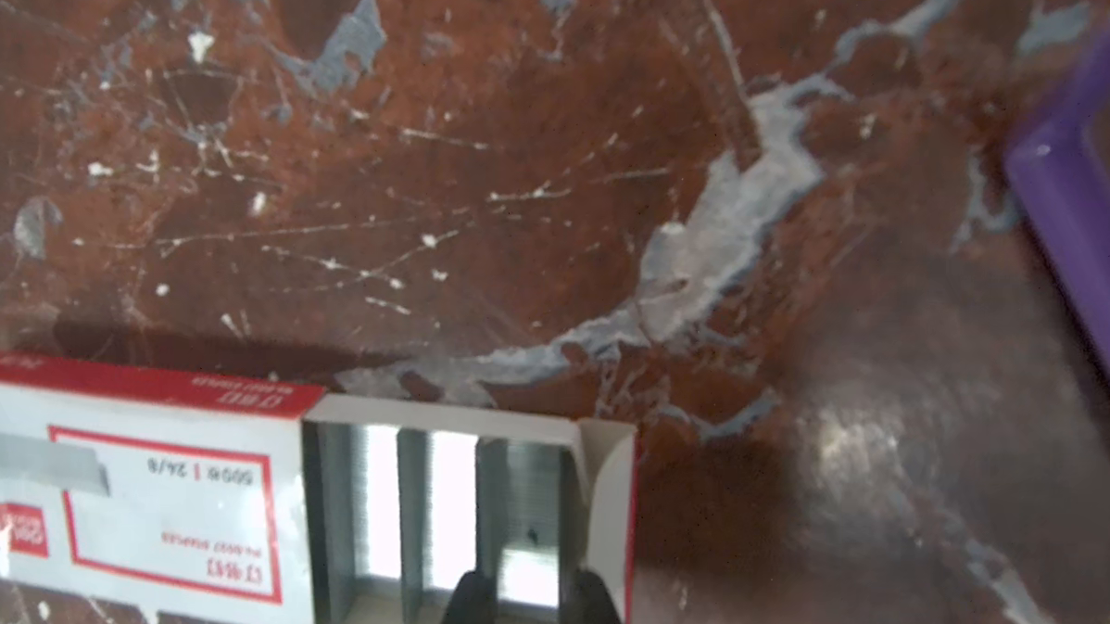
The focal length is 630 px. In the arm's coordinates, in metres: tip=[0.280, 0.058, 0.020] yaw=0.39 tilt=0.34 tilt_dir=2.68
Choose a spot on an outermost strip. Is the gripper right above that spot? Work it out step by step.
Outermost strip: pixel (525, 481)
Spot straight below the gripper: (525, 564)
Gap right in the image ≈ -0.001 m
Gap up in the image ≈ 0.014 m
Image right, in the arm's axes = (cos(yaw), sin(yaw)) = (cos(0.39), sin(0.39)) = (0.925, 0.380)
Image up, in the arm's axes = (-sin(yaw), cos(yaw)) = (-0.380, 0.925)
Move = gap right · image right + gap up · image up = -0.001 · (0.925, 0.380) + 0.014 · (-0.380, 0.925) = (-0.006, 0.013) m
Target = tip + move = (0.280, 0.058) + (-0.006, 0.013) = (0.274, 0.071) m
Distance to move = √((-0.006)² + 0.013²) = 0.014 m
Lined up (within 0.02 m)? 0.014 < 0.02, so yes
